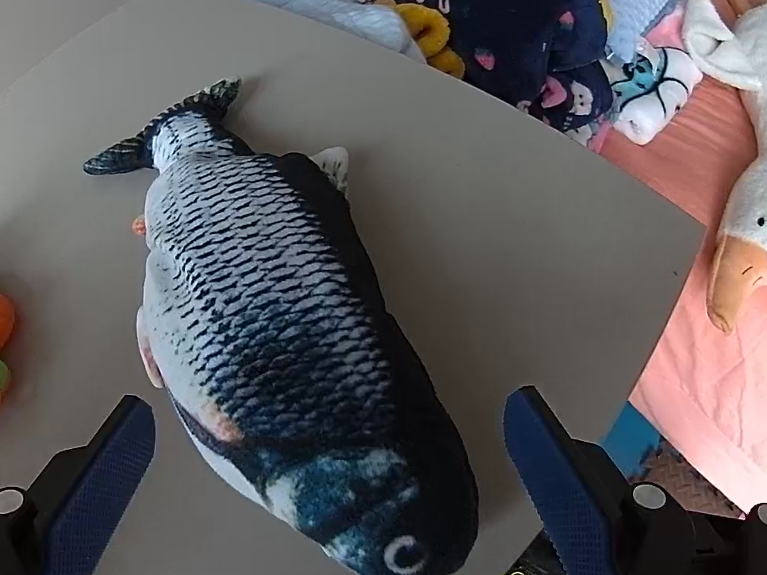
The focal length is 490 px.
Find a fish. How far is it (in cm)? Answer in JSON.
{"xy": [278, 351], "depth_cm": 13.7}
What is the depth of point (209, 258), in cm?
15.3
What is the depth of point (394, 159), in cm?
23.5
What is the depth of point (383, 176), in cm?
23.1
